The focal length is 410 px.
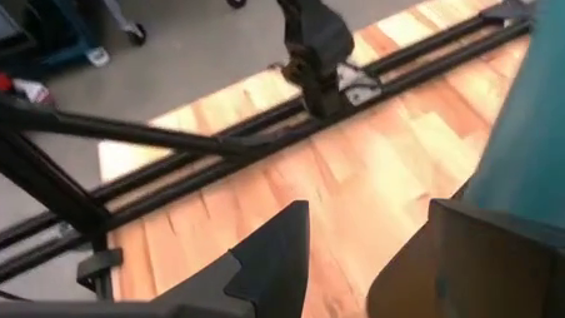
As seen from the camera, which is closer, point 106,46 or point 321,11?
point 321,11

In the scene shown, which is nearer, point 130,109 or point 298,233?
point 298,233

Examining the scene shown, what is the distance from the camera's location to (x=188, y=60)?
2.146 m

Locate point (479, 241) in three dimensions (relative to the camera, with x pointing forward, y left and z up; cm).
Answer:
(7.4, -3.8, -1.6)

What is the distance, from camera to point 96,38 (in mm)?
2494

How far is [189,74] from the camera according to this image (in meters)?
2.077

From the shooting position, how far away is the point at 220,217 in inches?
22.20

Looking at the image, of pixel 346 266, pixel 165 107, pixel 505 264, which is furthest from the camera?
pixel 165 107

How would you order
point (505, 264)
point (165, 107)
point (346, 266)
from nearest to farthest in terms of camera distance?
point (505, 264) → point (346, 266) → point (165, 107)

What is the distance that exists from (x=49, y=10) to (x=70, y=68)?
0.314 metres

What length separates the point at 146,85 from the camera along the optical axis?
2096 millimetres

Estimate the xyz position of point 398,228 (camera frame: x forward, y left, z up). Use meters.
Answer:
(0.484, -0.142, -0.085)

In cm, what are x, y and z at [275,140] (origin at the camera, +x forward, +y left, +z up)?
(59.7, 0.8, 2.7)

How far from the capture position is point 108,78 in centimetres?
221.5

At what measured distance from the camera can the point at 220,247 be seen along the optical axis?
1.755 feet

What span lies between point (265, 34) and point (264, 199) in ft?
5.648

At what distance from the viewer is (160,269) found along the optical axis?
21.20 inches

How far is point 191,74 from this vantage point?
81.55 inches

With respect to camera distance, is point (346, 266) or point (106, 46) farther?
point (106, 46)

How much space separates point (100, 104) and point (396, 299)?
2131 mm

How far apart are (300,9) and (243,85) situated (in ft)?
0.906

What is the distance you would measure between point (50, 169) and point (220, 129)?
24.7cm

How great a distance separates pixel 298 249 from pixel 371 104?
549mm
